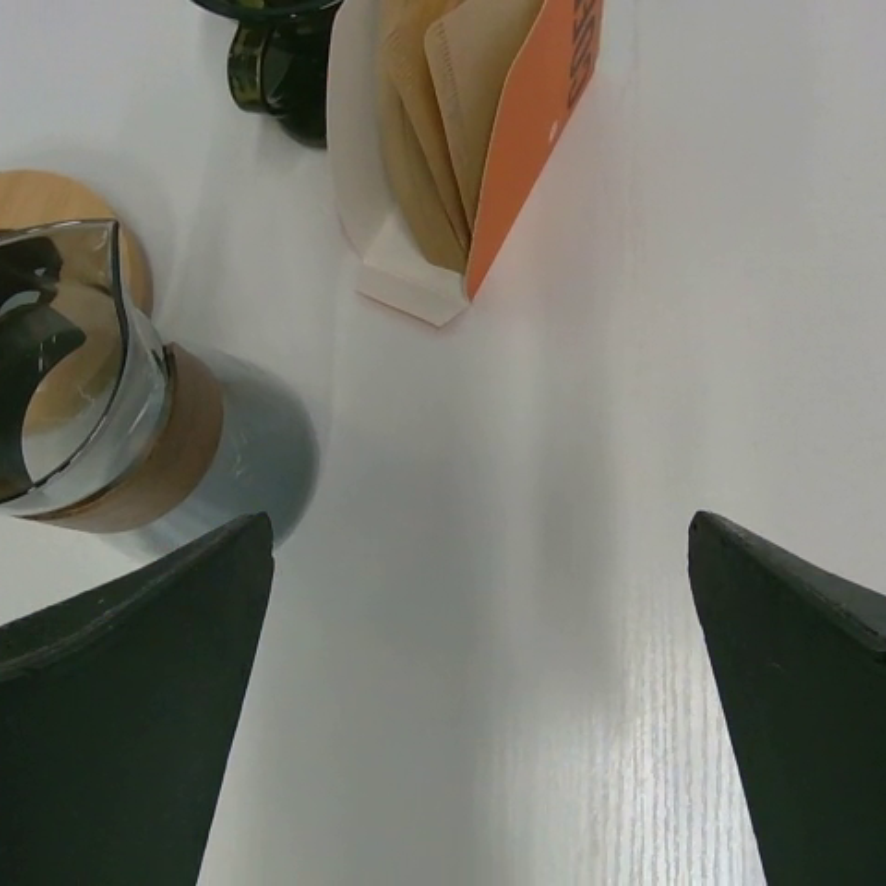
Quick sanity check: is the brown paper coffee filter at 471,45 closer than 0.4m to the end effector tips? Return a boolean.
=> true
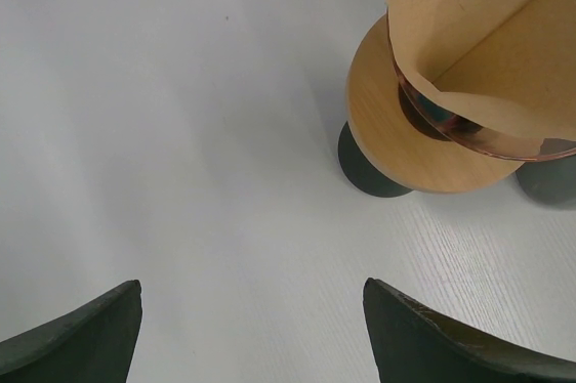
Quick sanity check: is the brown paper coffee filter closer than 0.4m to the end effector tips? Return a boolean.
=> true
